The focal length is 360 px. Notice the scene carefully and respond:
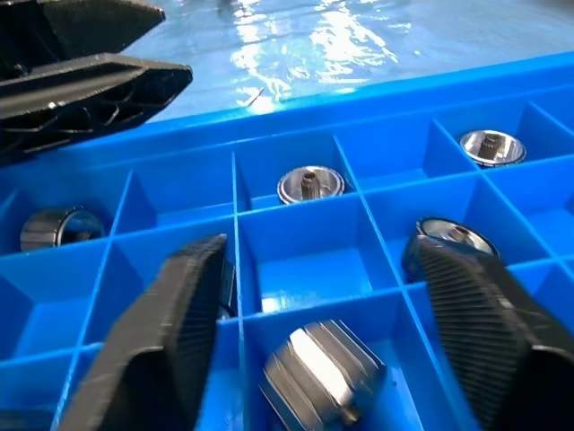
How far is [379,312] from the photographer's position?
12.6 cm

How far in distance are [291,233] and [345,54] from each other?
270 millimetres

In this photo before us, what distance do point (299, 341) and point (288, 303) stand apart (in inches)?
1.90

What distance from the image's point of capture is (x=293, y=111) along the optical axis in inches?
6.78

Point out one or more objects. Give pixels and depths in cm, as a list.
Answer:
- metal roller (322, 376): 10.4 cm

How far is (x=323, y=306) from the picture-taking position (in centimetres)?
12.1

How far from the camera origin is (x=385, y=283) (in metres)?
0.139

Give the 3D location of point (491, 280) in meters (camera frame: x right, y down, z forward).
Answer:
(0.043, 0.013, 0.072)

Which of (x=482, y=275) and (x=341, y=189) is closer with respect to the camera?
(x=482, y=275)

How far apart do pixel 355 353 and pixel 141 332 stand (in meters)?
0.070

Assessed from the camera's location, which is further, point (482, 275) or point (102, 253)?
point (102, 253)

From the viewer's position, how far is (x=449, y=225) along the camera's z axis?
0.152 meters

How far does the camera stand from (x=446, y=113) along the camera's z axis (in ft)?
0.608

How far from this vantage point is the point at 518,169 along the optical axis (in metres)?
0.157

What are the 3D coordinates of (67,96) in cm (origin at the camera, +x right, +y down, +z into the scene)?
(-6.3, -3.5, 10.3)

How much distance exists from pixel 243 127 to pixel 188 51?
0.297m

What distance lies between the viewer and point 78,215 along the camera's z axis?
6.73 inches

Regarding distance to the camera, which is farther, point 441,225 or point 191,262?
point 441,225
